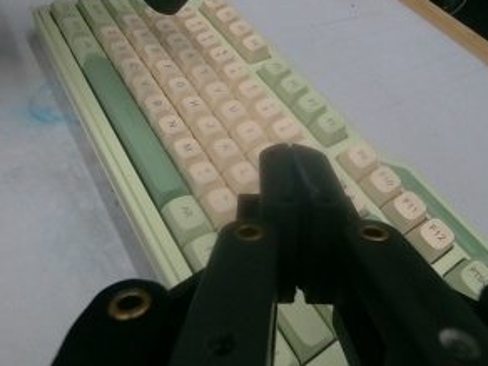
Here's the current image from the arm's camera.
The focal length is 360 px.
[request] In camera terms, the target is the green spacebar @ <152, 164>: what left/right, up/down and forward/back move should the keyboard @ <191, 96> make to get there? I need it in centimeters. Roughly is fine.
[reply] left: 1, then down: 4, then back: 4
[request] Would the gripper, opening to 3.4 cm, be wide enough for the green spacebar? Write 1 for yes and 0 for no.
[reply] 1
